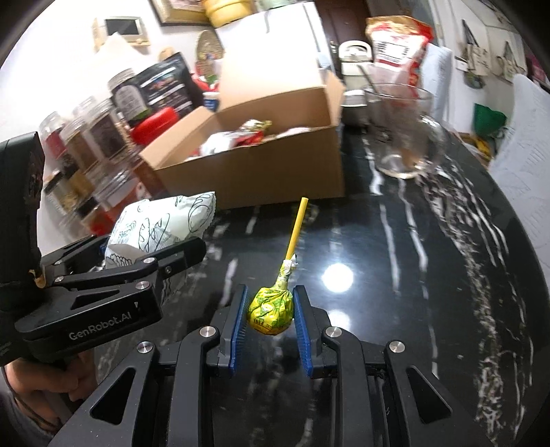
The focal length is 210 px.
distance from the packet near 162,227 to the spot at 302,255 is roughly 0.13 meters
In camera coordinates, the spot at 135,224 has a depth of 0.13 meters.
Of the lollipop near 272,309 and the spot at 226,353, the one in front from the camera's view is the spot at 226,353.
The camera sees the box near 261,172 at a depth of 0.22 meters.
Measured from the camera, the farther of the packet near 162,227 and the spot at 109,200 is the spot at 109,200.
